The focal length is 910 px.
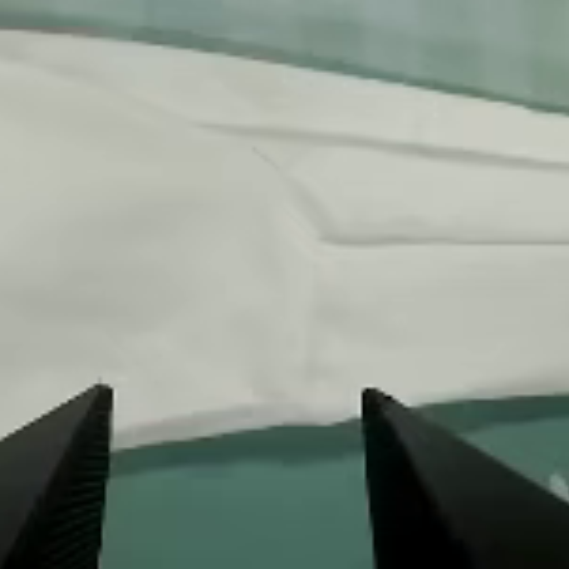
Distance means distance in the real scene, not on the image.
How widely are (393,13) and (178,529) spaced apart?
26.9cm

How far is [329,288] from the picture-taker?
15.88 inches

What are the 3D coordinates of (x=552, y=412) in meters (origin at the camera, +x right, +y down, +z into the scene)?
(0.137, 0.066, 0.470)

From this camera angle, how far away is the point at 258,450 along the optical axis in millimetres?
370

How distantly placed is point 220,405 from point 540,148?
0.244 m

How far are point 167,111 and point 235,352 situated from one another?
103 millimetres

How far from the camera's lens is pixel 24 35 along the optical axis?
34.2 centimetres

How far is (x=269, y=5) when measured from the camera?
409 millimetres

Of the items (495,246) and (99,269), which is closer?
(99,269)

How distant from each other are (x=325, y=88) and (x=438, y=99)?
0.071 metres

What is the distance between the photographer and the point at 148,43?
37.2cm

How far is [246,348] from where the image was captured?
0.374 meters

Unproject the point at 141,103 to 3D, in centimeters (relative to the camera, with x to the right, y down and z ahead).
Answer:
(-5.8, -7.3, 36.5)

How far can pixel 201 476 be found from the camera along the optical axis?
1.160 feet

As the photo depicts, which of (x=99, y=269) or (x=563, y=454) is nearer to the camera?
(x=99, y=269)

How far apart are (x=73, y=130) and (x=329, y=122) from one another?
12.6 centimetres

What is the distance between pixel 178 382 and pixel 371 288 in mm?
108

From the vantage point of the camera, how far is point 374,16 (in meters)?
0.444

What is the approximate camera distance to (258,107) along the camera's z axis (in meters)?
0.397

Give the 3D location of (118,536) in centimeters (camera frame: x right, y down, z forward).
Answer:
(-6.1, 9.3, 33.0)

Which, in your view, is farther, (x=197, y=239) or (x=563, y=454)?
(x=563, y=454)
